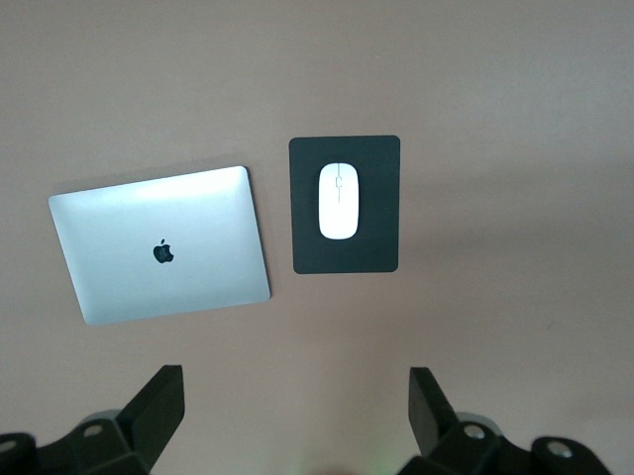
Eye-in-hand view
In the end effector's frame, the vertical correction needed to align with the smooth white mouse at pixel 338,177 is 0.121m up.
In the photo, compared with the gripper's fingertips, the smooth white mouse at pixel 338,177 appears higher.
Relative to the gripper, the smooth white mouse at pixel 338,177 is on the right.
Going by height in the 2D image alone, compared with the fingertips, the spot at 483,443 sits lower.
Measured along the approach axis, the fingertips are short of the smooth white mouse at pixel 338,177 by 0.409m.
